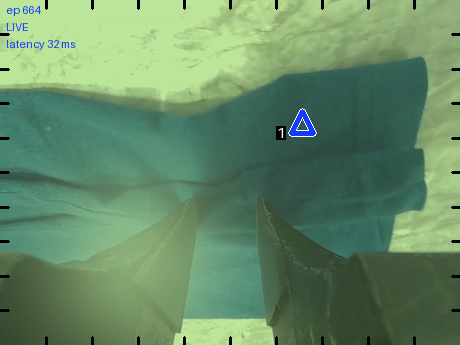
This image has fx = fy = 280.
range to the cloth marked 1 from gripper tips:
2 inches
